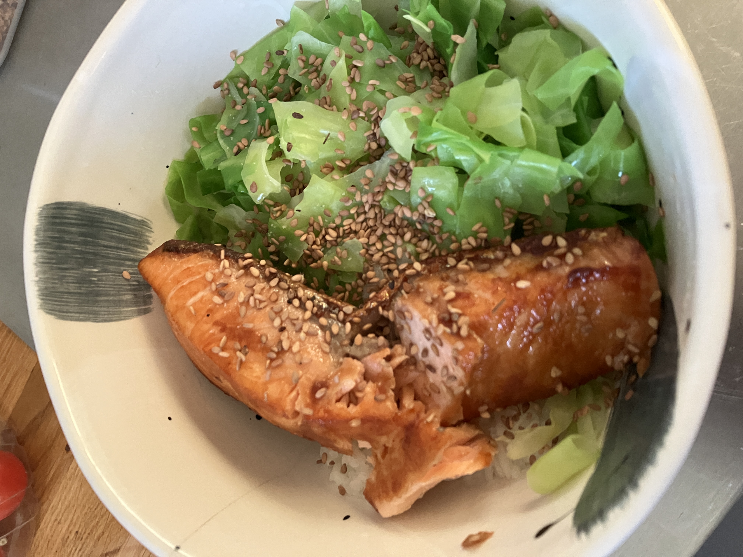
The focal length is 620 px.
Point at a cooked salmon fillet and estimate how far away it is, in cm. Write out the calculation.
Location: (432, 355)
Edges: (191, 355), (655, 325)
Apparent size = √((655 − 191)² + (355 − 325)²) = 465 px
True size ≈ 11.5 cm
Depth = focal length × true size ÷ apparent size = 620 × 11.5 ÷ 465 = 15.3 cm
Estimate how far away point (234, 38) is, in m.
0.188
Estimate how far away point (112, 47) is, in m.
0.171
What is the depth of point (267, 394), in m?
0.156
